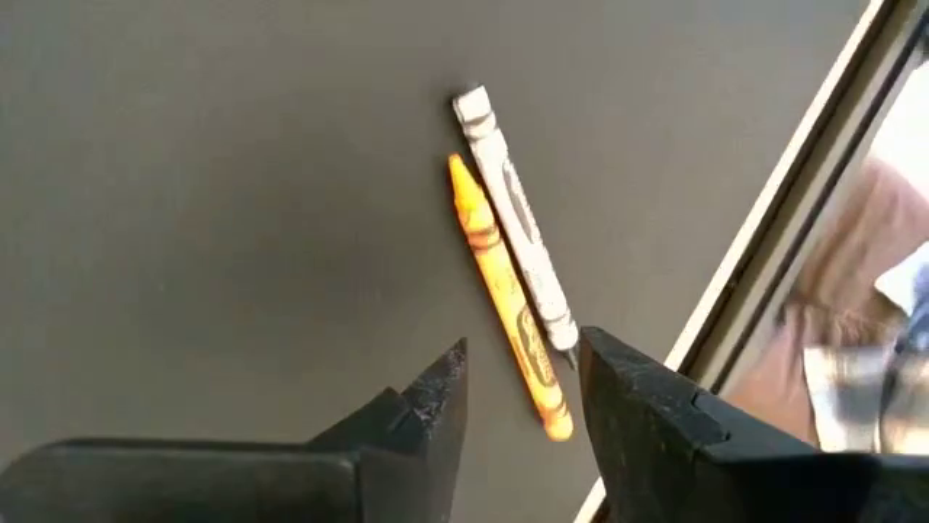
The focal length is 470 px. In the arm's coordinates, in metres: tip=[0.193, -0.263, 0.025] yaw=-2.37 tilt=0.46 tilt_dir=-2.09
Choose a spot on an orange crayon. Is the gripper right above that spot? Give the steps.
Orange crayon: at (505, 297)
Spot straight below the gripper: (462, 313)
Error right in the image ≈ 0.009 m
Error up in the image ≈ 0.006 m
Image right, in the arm's axes = (cos(yaw), sin(yaw)) = (cos(-2.37), sin(-2.37)) = (-0.717, -0.697)
Image up, in the arm's axes = (-sin(yaw), cos(yaw)) = (0.697, -0.717)
Move = error right * image right + error up * image up = 0.009 * (-0.717, -0.697) + 0.006 * (0.697, -0.717) = (-0.002, -0.011) m
Goal = tip + move = (0.193, -0.263) + (-0.002, -0.011) = (0.191, -0.274) m
Distance to move = sqrt((-0.002)^2 + (-0.011)^2) = 0.011 m
Lined up (within 0.02 m)? 0.011 < 0.02, so yes
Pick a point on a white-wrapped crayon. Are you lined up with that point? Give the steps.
White-wrapped crayon: at (517, 218)
Spot straight below the gripper: (462, 313)
Error right in the image ≈ 0.014 m
Error up in the image ≈ 0.027 m
Image right, in the arm's axes = (cos(yaw), sin(yaw)) = (cos(-2.37), sin(-2.37)) = (-0.717, -0.697)
Image up, in the arm's axes = (-sin(yaw), cos(yaw)) = (0.697, -0.717)
Move = error right * image right + error up * image up = 0.014 * (-0.717, -0.697) + 0.027 * (0.697, -0.717) = (0.009, -0.029) m
Goal = tip + move = (0.193, -0.263) + (0.009, -0.029) = (0.202, -0.292) m
Distance to move = sqrt(0.009^2 + (-0.029)^2) = 0.030 m
Lined up (within 0.02 m)? 0.030 >= 0.02, so no
